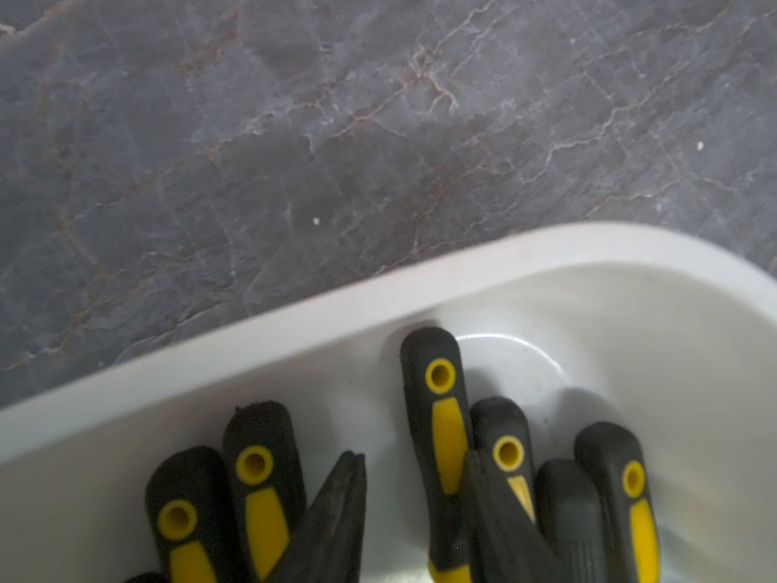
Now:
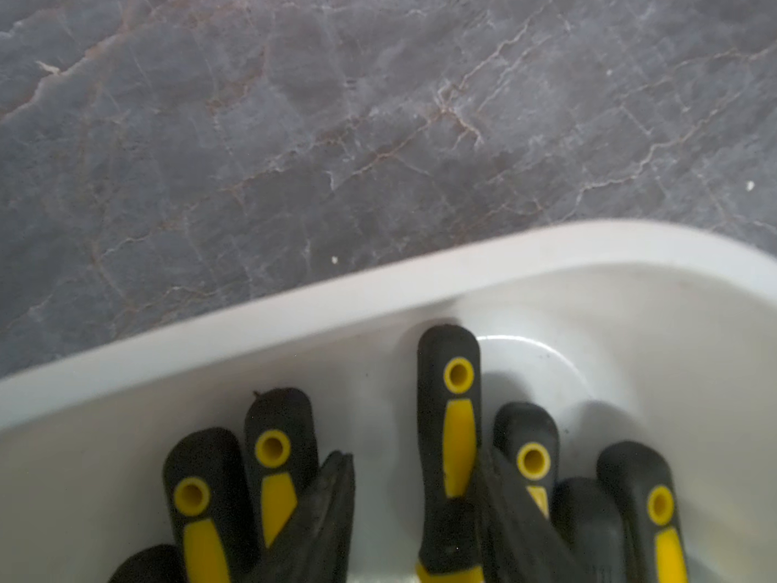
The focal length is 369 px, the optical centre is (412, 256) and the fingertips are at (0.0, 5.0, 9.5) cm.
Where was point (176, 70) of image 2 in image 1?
[145, 31]
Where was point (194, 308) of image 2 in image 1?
[172, 274]
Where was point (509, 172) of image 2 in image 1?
[483, 135]
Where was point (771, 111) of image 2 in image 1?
[716, 79]
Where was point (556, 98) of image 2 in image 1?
[524, 65]
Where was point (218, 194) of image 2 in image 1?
[193, 157]
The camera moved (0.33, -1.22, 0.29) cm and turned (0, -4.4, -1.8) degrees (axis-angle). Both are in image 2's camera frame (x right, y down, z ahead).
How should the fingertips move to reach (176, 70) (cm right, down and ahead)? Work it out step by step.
In image 1: (145, 31)
Lens distortion: small
Without the rotation = (145, 31) rotated by (0, 4.4, 1.8) degrees = (193, 35)
Disparity in y = 35 - 70 = -35 px
Pixels from centre = 35 - 256 = -221 px
Depth = (focal length * move down - pixels from centre * move ahead) / disparity = (369 * (-1.22) - (-221) * 0.29) / (-35) = (-450.18 - (-64.09)) / (-35) = -386.09 / (-35) = 11.0 cm
Right of the camera ≈ -7.0 cm
Down from the camera ≈ -5.2 cm
From the fingertips = (right, down, depth) - fingertips = (-7.0, -5.2, 11.0) - (0.0, 5.0, 9.5) = (-7.0, -10.2, 1.5) cm
Would the fingertips close on that exact spot? no
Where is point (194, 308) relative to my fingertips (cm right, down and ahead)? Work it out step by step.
In image 1: (172, 274)
Lens distortion: small
Without the rotation = (172, 274) rotated by (0, 4.4, 1.8) degrees = (210, 266)
Disparity in y = 266 - 308 = -42 px
Pixels from centre = 266 - 256 = 10 px
Depth = (focal length * move down - pixels from centre * move ahead) / disparity = (369 * (-1.22) - 10 * 0.29) / (-42) = (-450.18 - 2.9) / (-42) = -453.08 / (-42) = 10.8 cm
Right of the camera = (x - centre x) * depth / focal length = (194 - 412) * 10.8 / 369 = -6.4 cm
Down from the camera = (y - centre y) * depth / focal length = (308 - 256) * 10.8 / 369 = 1.5 cm
From the fingertips = (right, down, depth) - fingertips = (-6.4, 1.5, 10.8) - (0.0, 5.0, 9.5) = (-6.4, -3.5, 1.3) cm
Would the fingertips close on that exact spot? no
